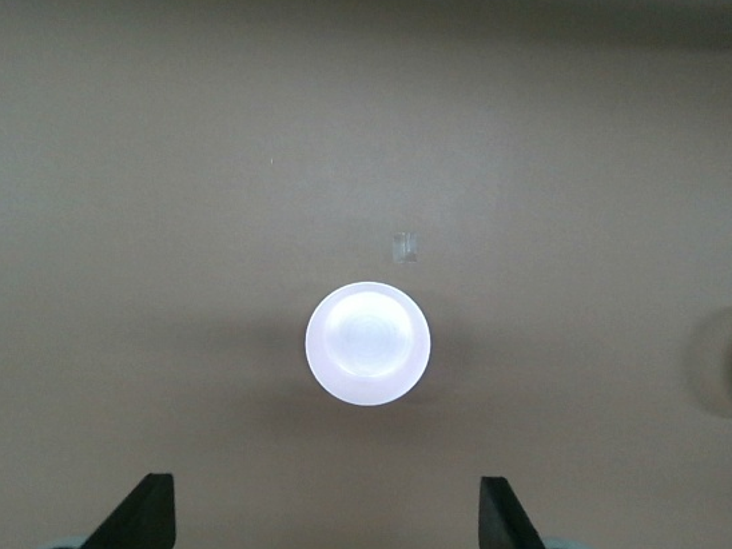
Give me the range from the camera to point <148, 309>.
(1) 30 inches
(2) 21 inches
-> 2
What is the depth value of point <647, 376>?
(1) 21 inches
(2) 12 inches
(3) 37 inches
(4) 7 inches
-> 1
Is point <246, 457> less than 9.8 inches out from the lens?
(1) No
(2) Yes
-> 1
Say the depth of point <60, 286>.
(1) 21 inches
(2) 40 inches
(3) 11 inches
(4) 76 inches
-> 1
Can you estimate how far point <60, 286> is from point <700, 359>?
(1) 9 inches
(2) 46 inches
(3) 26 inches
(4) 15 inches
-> 3
